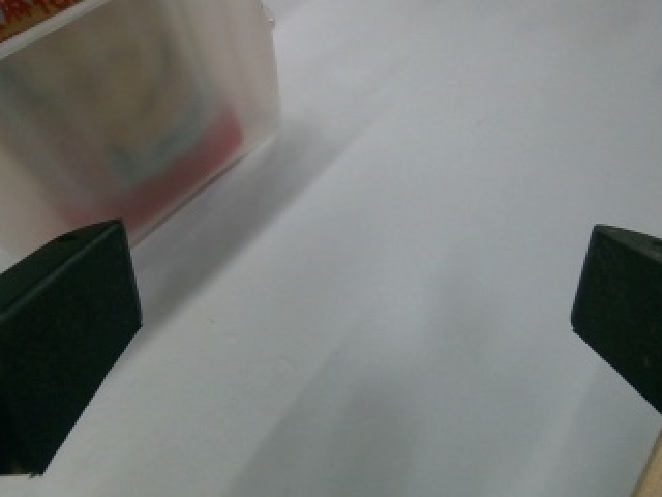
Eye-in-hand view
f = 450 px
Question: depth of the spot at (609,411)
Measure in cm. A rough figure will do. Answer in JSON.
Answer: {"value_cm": 13}

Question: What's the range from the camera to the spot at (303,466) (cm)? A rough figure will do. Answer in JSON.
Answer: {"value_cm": 13}

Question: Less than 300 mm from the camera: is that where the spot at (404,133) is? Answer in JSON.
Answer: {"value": true}

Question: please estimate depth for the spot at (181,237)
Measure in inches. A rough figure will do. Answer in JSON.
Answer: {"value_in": 8}

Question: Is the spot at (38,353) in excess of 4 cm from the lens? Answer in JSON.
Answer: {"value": true}

